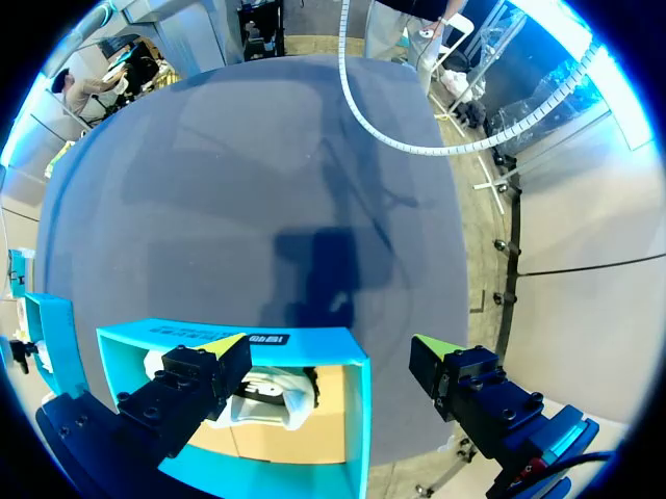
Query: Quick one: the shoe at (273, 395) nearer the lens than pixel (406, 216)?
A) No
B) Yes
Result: B
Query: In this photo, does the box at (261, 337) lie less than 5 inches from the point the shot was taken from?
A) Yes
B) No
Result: B
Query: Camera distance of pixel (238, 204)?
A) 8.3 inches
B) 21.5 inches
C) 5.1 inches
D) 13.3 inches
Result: D
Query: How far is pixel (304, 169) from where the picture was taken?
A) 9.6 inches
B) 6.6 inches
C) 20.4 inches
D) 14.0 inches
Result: D
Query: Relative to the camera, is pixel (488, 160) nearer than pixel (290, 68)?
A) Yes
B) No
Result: B
